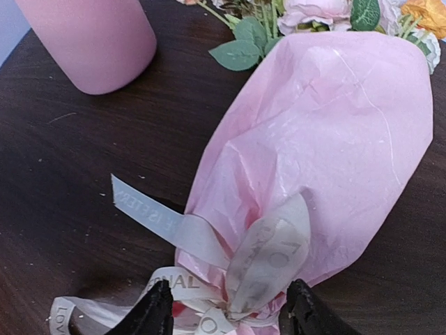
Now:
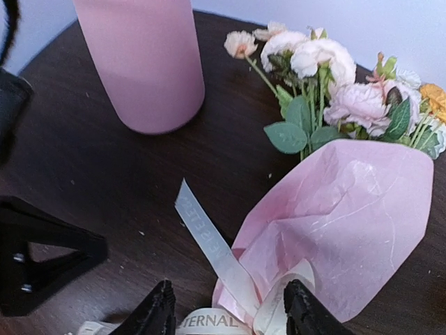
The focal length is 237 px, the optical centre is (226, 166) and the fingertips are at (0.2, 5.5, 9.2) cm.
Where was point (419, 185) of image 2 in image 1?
[411, 73]
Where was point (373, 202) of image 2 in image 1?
[348, 92]
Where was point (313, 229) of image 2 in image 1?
[269, 133]
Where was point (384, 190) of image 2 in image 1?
[361, 75]
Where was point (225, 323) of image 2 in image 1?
[182, 284]
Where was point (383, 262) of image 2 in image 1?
[383, 171]
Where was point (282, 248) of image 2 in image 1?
[242, 172]
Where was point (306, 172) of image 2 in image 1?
[262, 80]
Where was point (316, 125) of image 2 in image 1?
[271, 39]
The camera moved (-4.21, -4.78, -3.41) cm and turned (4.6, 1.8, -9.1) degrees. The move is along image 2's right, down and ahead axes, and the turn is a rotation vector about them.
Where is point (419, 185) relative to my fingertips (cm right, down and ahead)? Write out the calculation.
Same point in image 1: (411, 73)
Lens distortion: too large to triangulate
Depth by eye ≈ 15.2 cm
Right of the camera ≈ 16.2 cm
Down from the camera ≈ 1.7 cm
From the fingertips = (right, down, depth) − fingertips = (16.2, 1.7, 15.2) − (0.2, 5.5, 9.2) = (16.0, -3.8, 6.0) cm
Between the fingers? no
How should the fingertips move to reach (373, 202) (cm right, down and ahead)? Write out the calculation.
Same point in image 1: (348, 92)
Lens distortion: too large to triangulate
Depth by eye ≈ 14.9 cm
Right of the camera ≈ 10.7 cm
Down from the camera ≈ 2.6 cm
From the fingertips = (right, down, depth) − fingertips = (10.7, 2.6, 14.9) − (0.2, 5.5, 9.2) = (10.5, -2.9, 5.7) cm
Between the fingers? no
